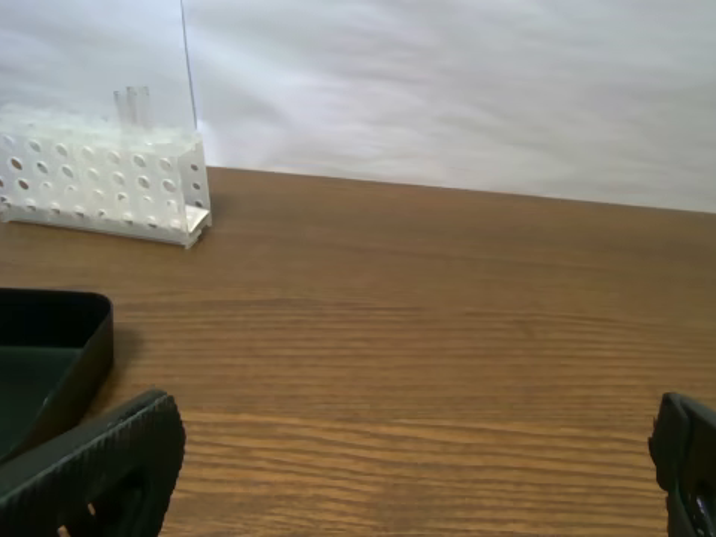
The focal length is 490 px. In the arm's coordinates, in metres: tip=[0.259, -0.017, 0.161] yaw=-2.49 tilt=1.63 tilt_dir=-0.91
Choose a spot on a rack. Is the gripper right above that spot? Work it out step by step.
Rack: at (93, 182)
Spot straight below the gripper: below the image
Gap right in the image ≈ -0.291 m
Gap up in the image ≈ 0.306 m
Image right, in the arm's axes = (cos(yaw), sin(yaw)) = (cos(-2.49), sin(-2.49)) = (-0.795, -0.606)
Image up, in the arm's axes = (-sin(yaw), cos(yaw)) = (0.606, -0.795)
Move = gap right · image right + gap up · image up = -0.291 · (-0.795, -0.606) + 0.306 · (0.606, -0.795) = (0.417, -0.067) m
Target = tip + move = (0.259, -0.017) + (0.417, -0.067) = (0.676, -0.084) m
Length of the move = √(0.417² + (-0.067)²) = 0.422 m
Lined up (within 0.02 m)? 0.422 ≥ 0.02, so no
